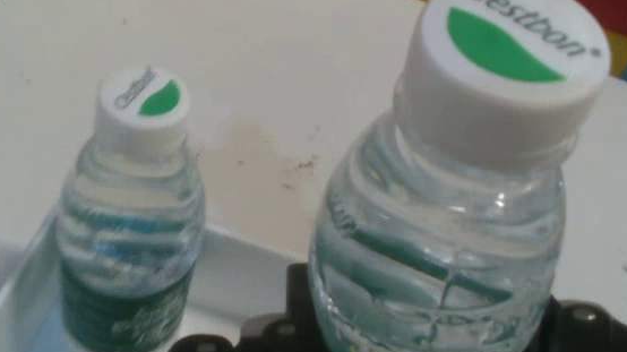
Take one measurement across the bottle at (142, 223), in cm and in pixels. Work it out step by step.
True size ≈ 5.8 cm
Endpoints: (57, 223), (204, 223)
Apparent size = 204 - 57 = 147 px
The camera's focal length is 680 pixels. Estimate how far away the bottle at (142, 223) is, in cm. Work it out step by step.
Distance from the camera = focal length * true size / apparent size = 680 * 5.8 / 147 = 26.8 cm
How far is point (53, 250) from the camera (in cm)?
33.0
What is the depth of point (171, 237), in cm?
27.0
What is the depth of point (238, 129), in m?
0.496
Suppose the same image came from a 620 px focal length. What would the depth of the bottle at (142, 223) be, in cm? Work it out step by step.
Distance from the camera = focal length * true size / apparent size = 620 * 5.8 / 147 = 24.5 cm
